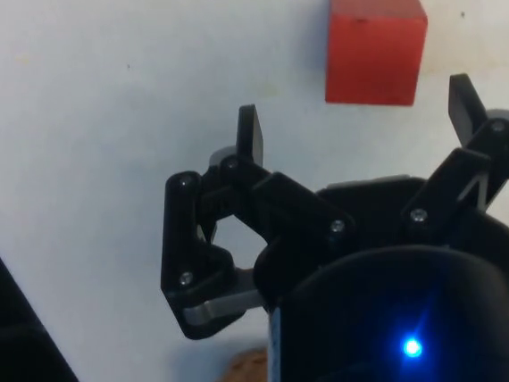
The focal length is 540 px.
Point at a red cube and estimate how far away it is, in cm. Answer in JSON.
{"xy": [378, 29], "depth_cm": 27.4}
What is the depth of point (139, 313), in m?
0.475
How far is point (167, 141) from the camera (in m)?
0.377
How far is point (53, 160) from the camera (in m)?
0.391
